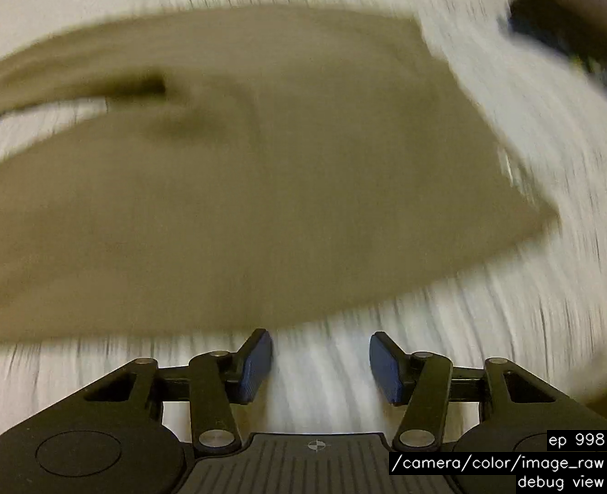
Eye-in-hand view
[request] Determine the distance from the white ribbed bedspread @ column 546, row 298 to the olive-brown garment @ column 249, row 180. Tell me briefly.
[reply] Straight line: 16.8 centimetres.
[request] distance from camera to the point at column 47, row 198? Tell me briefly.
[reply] Estimated at 16.4 centimetres.
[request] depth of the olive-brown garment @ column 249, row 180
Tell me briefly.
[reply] Maybe 17.0 centimetres.
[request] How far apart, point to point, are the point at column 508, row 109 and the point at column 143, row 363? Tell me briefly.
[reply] Looks like 29.0 centimetres.
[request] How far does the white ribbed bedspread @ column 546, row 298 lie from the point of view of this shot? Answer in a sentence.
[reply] The depth is 14.3 centimetres.
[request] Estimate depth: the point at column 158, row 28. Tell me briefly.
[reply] Estimated at 27.2 centimetres.
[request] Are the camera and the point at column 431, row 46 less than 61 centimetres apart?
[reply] yep
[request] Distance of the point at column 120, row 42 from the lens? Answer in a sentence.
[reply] The camera is 26.5 centimetres from the point at column 120, row 42.
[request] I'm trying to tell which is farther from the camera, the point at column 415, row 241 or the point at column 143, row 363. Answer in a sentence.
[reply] That would be the point at column 415, row 241.
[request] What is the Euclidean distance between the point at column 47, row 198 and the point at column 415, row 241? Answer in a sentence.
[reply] I'd say 21.4 centimetres.
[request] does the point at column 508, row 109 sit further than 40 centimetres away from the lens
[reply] nope
